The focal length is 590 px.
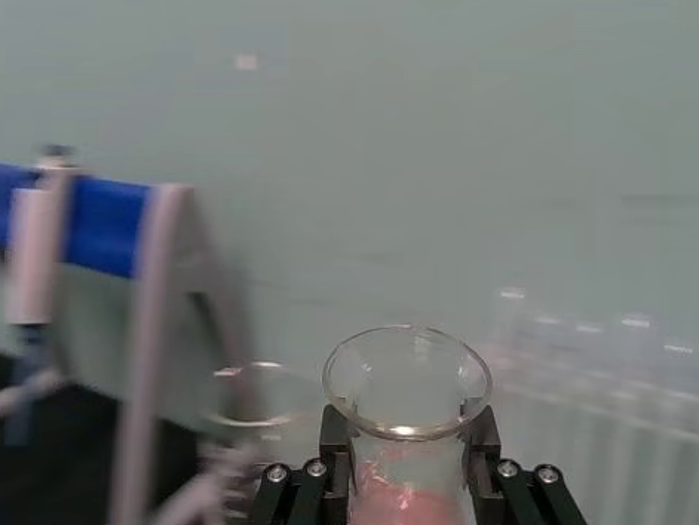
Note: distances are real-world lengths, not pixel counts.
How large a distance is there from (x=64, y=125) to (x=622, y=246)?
1.748 ft

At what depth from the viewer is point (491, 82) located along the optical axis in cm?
36.4

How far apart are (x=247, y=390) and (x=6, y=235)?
0.240 metres

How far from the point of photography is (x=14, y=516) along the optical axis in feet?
1.598

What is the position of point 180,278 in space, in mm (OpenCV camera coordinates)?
(-120, 11, 424)

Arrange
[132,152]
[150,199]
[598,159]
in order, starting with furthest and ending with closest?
[132,152], [150,199], [598,159]

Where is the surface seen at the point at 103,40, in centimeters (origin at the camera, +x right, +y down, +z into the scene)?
(-22.5, -20.4, 53.7)

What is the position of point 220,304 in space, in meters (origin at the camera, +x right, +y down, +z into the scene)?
(-0.100, 0.033, 0.466)

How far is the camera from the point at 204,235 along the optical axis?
17.15 inches

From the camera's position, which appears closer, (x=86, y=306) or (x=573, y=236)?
(x=573, y=236)

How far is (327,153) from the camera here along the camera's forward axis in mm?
443

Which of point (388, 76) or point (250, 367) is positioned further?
point (250, 367)

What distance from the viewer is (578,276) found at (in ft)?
1.206

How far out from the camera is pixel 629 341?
1.176ft

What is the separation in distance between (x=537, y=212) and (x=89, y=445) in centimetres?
47.2

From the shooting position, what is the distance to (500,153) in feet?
1.224

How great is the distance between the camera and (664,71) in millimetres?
313

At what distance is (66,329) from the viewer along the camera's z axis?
2.244ft

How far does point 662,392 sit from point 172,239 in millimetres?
336

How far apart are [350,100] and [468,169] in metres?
0.102

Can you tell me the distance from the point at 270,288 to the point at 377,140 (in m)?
0.167

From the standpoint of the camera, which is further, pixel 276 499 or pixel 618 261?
pixel 618 261

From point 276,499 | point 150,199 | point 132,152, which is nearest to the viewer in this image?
point 276,499
